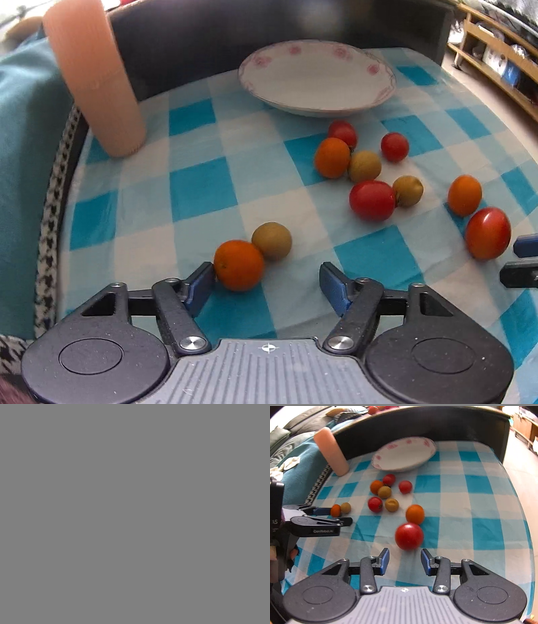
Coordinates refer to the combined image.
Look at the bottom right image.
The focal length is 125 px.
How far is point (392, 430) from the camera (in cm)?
32.0
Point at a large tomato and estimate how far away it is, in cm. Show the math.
Location: (409, 536)
Edges: (394, 535), (423, 537)
Apparent span = √((423 - 394)² + (537 - 535)²) = 29 px
Physical span ≈ 4.1 cm
Distance from the camera = focal length × physical span / apparent span = 125 × 4.1 / 29 = 17.7 cm
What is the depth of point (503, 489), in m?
0.20
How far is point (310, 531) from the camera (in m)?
0.14
